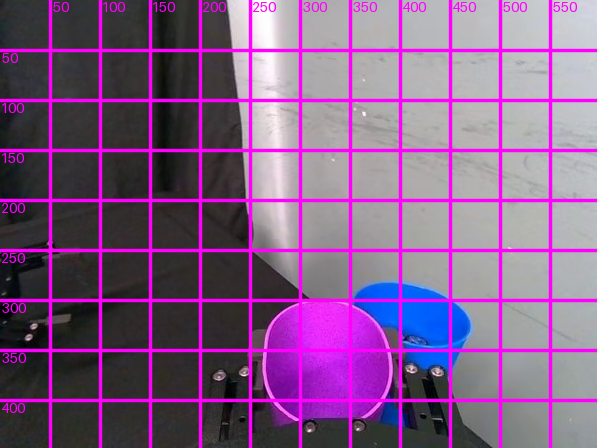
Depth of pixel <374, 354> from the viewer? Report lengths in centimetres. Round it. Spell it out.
Sixteen centimetres.

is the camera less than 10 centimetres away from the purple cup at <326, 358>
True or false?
False.

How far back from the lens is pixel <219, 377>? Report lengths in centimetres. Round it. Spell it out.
Fourteen centimetres.

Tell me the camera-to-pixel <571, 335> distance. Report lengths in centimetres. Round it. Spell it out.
Forty-nine centimetres.

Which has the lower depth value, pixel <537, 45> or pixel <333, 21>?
Pixel <537, 45>.

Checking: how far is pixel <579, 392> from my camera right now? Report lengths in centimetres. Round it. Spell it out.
Fifty centimetres.

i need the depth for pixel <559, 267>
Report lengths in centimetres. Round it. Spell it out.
Forty-eight centimetres.

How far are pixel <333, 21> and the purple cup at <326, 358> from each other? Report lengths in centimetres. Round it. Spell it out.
Sixty-nine centimetres.

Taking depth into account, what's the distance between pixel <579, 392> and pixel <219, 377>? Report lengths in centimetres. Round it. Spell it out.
Fifty-eight centimetres.

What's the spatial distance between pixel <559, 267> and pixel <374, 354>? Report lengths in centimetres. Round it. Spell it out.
Forty-four centimetres.

